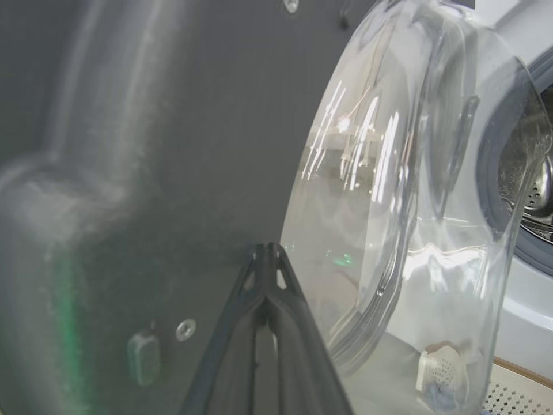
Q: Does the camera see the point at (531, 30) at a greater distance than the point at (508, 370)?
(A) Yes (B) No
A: (B)
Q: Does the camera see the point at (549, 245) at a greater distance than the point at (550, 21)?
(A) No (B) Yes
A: (B)
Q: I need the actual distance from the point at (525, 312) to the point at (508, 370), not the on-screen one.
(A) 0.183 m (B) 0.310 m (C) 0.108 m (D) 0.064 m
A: (C)
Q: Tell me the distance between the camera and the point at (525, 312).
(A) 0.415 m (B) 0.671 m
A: (A)
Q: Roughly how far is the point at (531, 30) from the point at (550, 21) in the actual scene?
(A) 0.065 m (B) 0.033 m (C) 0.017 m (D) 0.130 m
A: (C)
